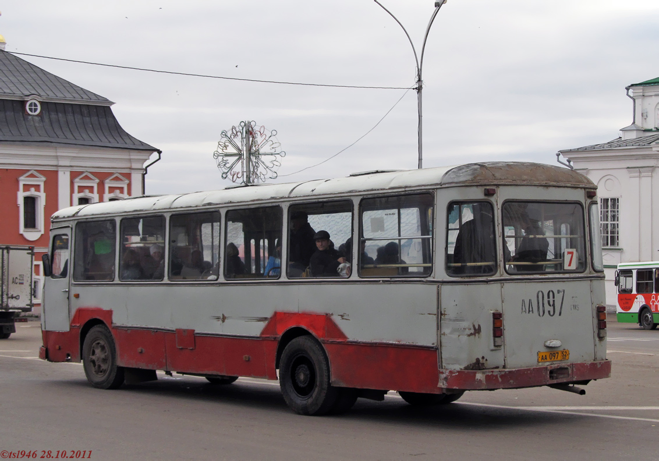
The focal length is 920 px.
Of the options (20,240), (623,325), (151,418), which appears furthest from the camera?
(20,240)

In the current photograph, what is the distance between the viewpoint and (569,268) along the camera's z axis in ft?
32.9

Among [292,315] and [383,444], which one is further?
[292,315]

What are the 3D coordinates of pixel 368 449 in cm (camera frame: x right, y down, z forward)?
(36, 201, 841)

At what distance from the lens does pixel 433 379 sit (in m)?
9.35

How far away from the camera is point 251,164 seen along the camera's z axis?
37188 millimetres

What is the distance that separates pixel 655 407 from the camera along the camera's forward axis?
11.6 m

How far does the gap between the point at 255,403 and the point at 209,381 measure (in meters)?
3.15

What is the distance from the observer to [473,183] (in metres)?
9.45

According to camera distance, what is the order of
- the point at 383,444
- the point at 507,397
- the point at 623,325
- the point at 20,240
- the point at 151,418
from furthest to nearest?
1. the point at 20,240
2. the point at 623,325
3. the point at 507,397
4. the point at 151,418
5. the point at 383,444

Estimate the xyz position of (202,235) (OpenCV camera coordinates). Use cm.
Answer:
(-174, 7, 1259)

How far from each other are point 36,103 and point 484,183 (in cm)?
4366

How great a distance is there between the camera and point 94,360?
47.2ft

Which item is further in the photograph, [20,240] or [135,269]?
[20,240]

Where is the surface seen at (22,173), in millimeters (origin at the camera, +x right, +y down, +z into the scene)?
(-15731, -2937, 47000)

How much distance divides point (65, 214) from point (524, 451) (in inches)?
389

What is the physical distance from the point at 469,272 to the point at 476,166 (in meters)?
1.12

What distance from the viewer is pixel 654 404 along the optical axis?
39.2 feet

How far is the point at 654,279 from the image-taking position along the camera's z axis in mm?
34031

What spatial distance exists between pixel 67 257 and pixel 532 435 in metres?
8.92

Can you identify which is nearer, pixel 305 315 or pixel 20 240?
pixel 305 315

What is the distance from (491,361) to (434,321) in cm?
70

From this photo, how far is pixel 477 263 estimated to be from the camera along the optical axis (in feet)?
30.8
